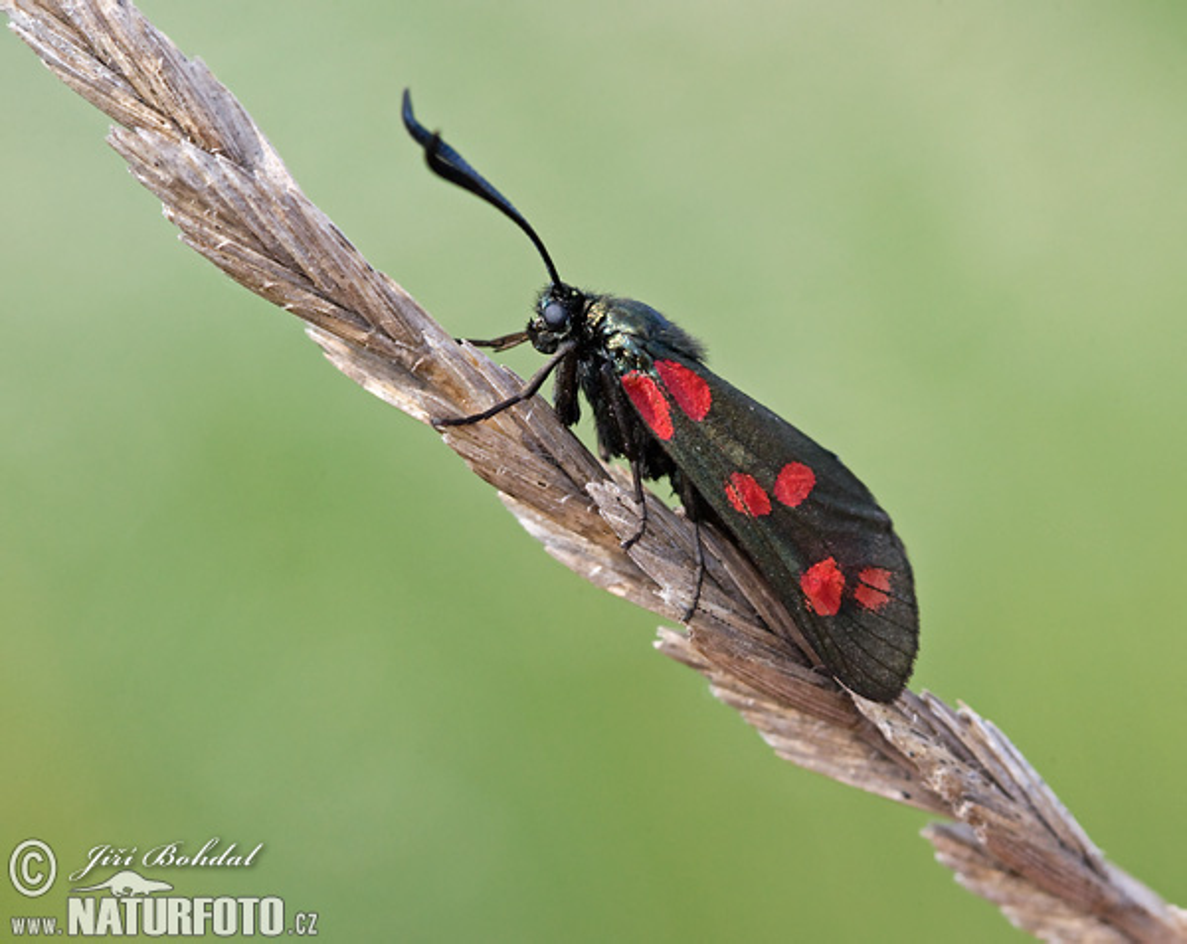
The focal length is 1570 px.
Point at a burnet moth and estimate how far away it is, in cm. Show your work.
Pixel: (719, 460)
Edges: (404, 121), (914, 656)
Span in the image = √((914 − 404)² + (656 − 121)²) = 739 px
Real span ≈ 2.1 cm
Distance = focal length × real span ÷ span in the image = 1570 × 2.1 ÷ 739 = 4.5 cm
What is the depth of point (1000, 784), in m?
0.036
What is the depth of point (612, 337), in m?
0.047
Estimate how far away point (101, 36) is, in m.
0.039
